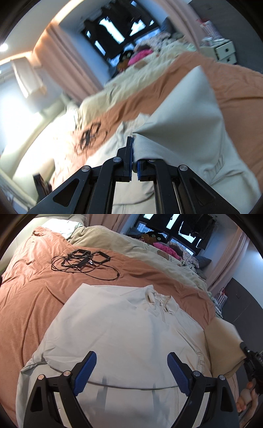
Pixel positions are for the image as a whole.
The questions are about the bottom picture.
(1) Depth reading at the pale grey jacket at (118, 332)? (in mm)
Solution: 246
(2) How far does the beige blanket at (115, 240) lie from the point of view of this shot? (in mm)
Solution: 602
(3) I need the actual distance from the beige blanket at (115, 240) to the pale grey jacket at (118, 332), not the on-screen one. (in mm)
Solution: 807
